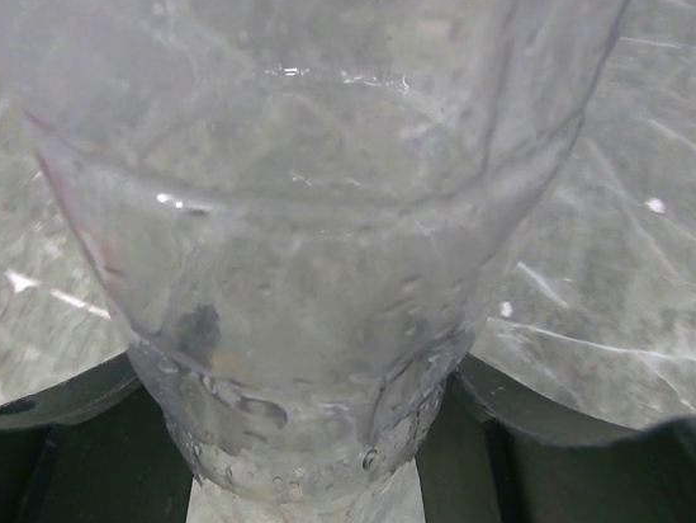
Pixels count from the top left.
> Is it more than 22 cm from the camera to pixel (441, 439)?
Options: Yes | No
No
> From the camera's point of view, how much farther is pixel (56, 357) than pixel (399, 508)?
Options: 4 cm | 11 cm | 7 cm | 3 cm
4 cm
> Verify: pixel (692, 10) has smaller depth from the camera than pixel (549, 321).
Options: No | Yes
No
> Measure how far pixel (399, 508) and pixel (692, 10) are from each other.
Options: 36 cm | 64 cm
36 cm
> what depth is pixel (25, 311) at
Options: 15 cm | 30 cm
30 cm
